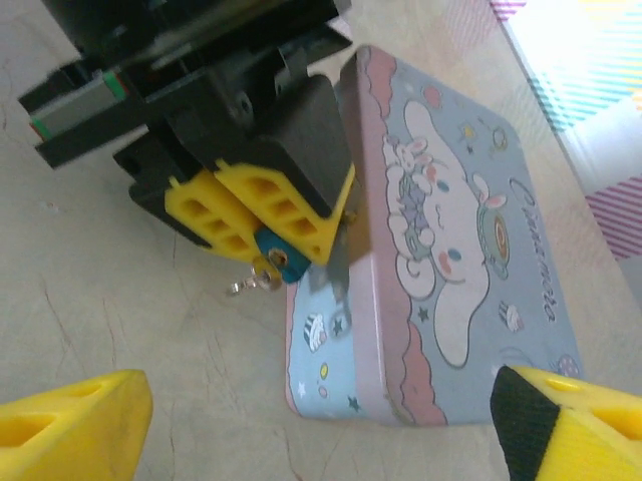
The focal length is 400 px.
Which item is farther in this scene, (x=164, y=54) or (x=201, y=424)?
(x=201, y=424)

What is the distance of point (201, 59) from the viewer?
104 mm

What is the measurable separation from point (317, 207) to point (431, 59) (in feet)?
1.09

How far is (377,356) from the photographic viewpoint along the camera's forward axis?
0.426 ft

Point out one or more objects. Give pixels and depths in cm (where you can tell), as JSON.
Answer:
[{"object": "tiny blue padlock", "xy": [272, 257], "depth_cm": 14.5}, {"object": "lock", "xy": [242, 287]}]

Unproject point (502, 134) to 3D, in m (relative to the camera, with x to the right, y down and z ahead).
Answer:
(0.111, -0.064, 0.234)

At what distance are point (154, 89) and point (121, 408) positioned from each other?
0.08 metres

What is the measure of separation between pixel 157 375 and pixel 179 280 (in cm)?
4.2

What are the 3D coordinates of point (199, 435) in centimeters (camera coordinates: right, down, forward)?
(-4.8, 8.0, 16.2)

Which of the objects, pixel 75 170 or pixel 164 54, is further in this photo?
pixel 75 170

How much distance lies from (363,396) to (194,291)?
9.2 centimetres

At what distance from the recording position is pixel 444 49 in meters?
0.41

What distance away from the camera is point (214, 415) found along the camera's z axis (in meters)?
0.17

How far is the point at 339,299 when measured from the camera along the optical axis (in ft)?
0.52

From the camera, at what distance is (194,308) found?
179mm

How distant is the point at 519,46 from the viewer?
20.80 inches

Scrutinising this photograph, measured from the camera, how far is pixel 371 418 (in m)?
0.14

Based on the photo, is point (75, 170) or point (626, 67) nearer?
point (75, 170)
